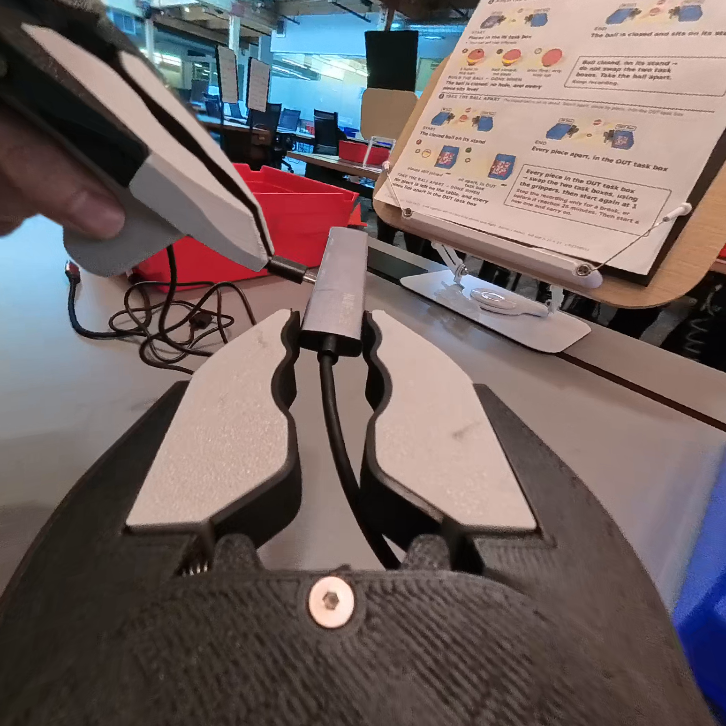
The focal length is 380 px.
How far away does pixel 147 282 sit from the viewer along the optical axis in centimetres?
35.3

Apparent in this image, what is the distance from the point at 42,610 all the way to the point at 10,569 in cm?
14.5

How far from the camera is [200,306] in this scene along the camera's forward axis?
1.089 feet

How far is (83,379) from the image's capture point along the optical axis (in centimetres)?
24.1

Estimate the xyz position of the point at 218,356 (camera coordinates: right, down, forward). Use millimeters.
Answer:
(-40, -2, 100)

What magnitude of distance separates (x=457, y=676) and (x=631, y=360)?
0.520 m

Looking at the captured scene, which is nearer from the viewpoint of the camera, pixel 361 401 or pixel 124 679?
pixel 124 679

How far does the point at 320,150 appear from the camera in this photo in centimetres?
438.8

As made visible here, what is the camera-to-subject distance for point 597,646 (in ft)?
0.181

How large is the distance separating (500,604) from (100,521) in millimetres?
63

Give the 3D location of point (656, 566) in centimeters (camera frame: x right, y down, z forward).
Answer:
(15.6, 10.8, 22.7)

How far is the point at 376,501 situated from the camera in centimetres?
7.6

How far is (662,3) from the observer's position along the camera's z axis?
364 millimetres

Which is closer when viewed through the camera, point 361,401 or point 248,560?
point 248,560

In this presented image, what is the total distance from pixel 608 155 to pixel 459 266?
229mm

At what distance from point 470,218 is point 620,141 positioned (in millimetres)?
143

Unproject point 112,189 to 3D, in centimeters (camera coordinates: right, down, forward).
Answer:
(-8.5, -5.9, 11.6)

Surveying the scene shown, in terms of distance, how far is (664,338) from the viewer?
1773 mm

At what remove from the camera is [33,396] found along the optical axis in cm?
21.9

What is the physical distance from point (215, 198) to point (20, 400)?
0.654 feet
